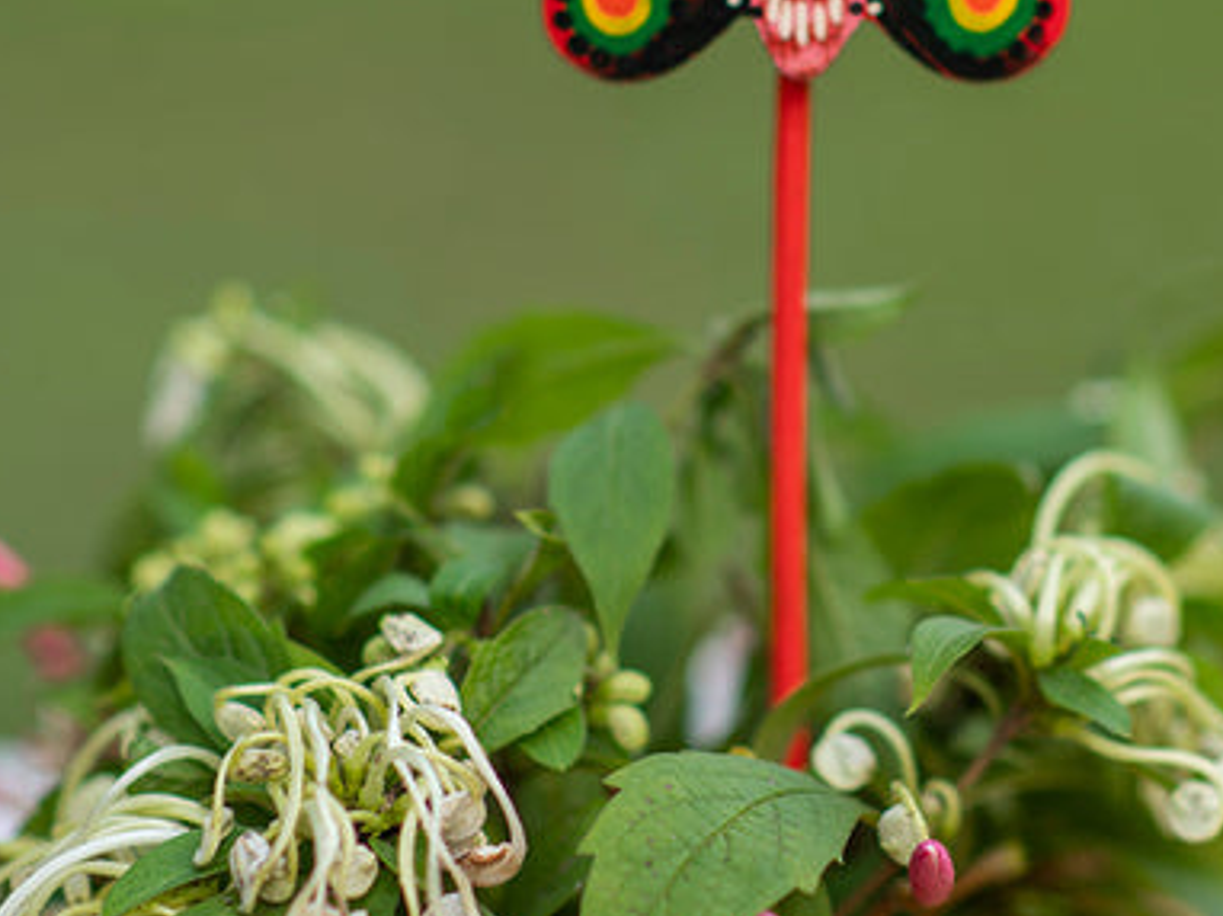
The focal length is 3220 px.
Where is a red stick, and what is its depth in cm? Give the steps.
Pixel: (789, 382)
Endpoints: (795, 81), (795, 760)
Size in the image = 760 - 81 = 679 px
True size ≈ 9.4 cm
Distance = focal length · true size / size in the image = 3220 · 9.4 / 679 = 44.6 cm
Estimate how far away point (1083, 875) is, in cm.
48.6
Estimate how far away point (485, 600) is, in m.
0.44
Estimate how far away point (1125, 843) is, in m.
0.48
